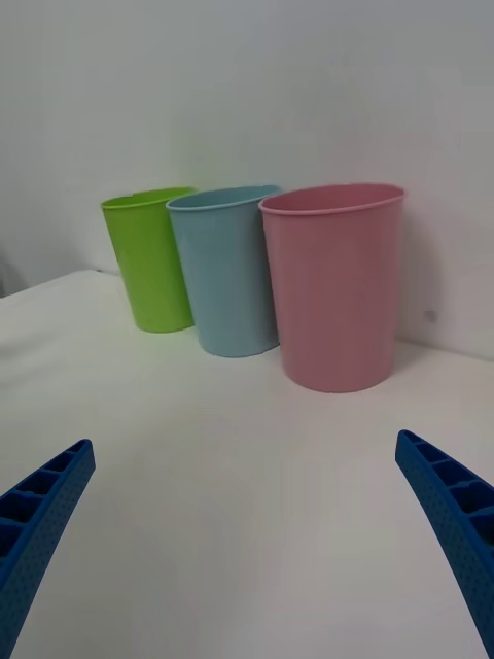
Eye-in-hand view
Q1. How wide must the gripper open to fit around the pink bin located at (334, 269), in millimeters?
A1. 141

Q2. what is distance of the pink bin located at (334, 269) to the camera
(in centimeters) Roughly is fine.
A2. 42

